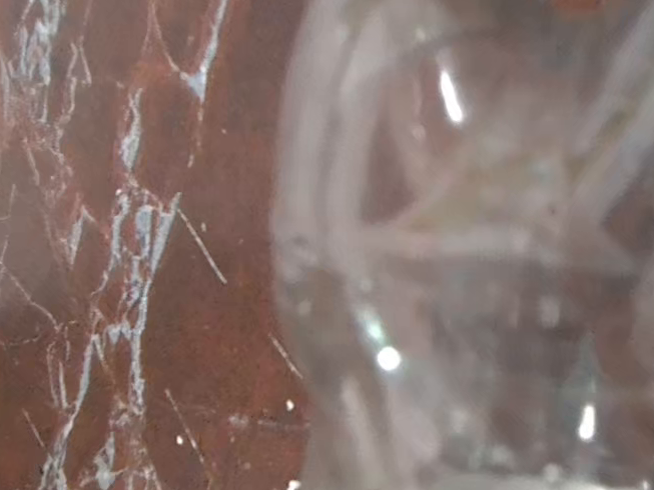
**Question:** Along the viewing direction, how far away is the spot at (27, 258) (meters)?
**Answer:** Approximately 0.221 m.

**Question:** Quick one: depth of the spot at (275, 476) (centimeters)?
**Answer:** 15.6 cm from the camera.

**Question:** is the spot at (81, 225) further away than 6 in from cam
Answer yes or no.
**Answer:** yes

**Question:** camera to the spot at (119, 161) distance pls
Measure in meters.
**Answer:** Looks like 0.185 m.

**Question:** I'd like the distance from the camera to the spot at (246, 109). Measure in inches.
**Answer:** The camera is 5.9 in from the spot at (246, 109).

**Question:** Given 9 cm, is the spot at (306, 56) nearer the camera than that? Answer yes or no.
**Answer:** no

